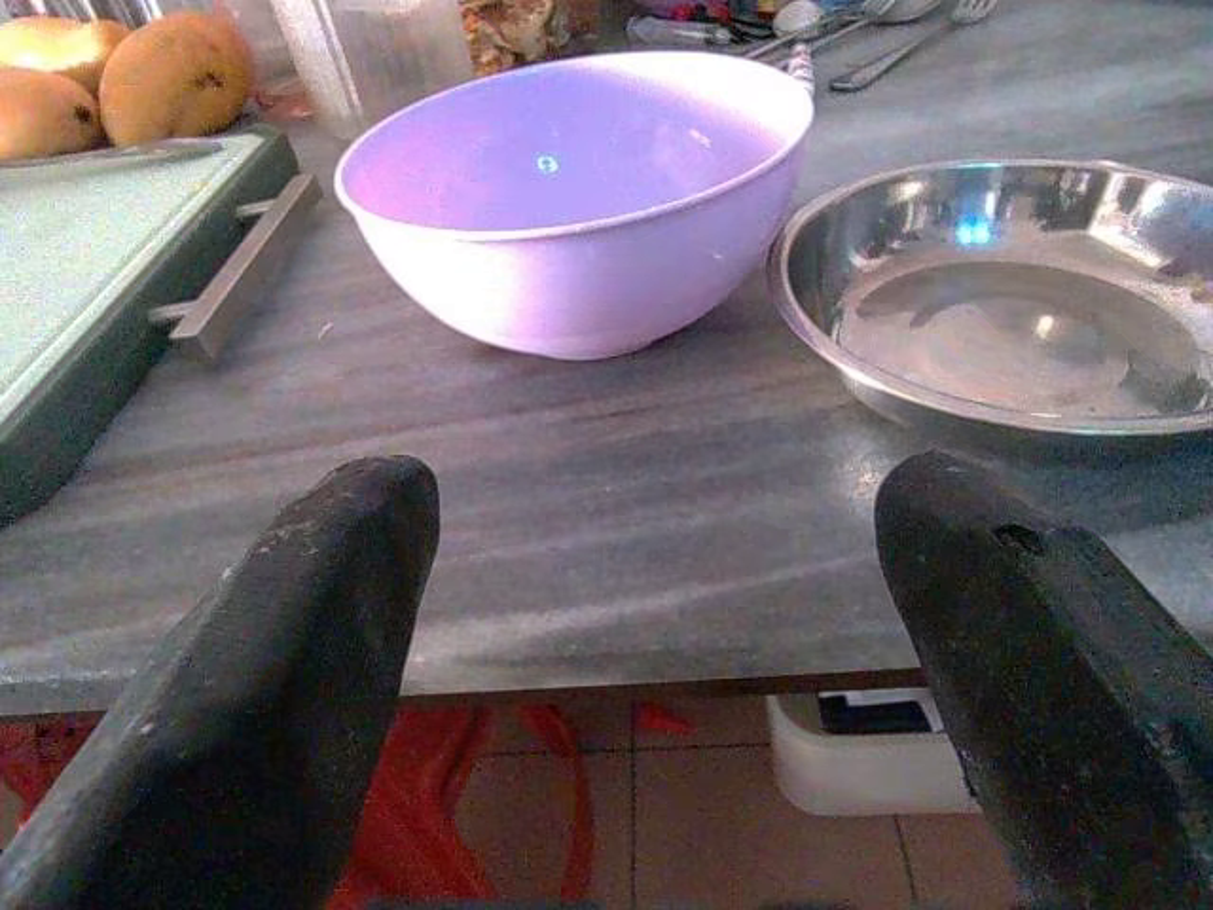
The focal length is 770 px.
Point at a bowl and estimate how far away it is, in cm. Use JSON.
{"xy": [571, 192], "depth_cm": 27.5}
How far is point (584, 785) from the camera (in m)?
0.819
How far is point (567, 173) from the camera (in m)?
0.276
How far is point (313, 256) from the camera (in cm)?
32.4
